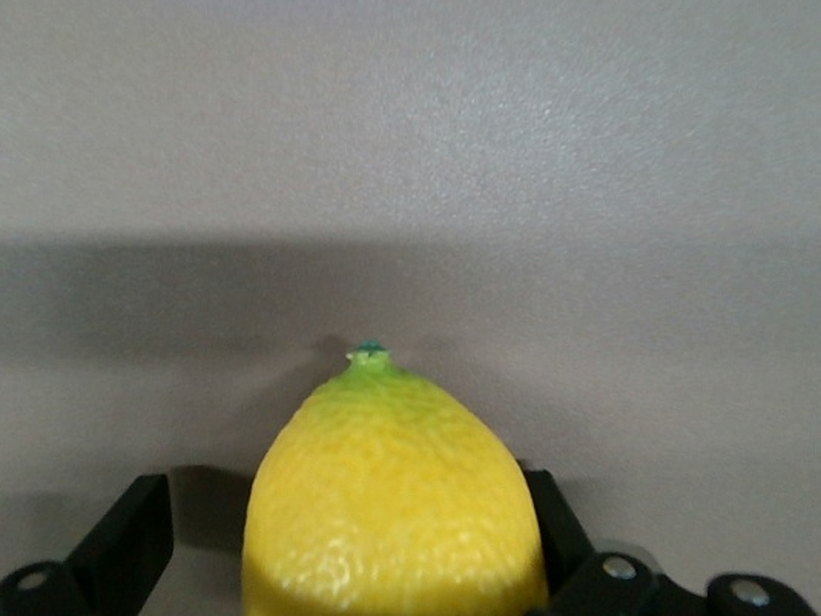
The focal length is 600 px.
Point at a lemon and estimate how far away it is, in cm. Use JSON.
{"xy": [390, 519], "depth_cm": 9.7}
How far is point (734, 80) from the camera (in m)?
0.143
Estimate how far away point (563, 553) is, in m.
0.115
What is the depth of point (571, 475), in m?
0.150
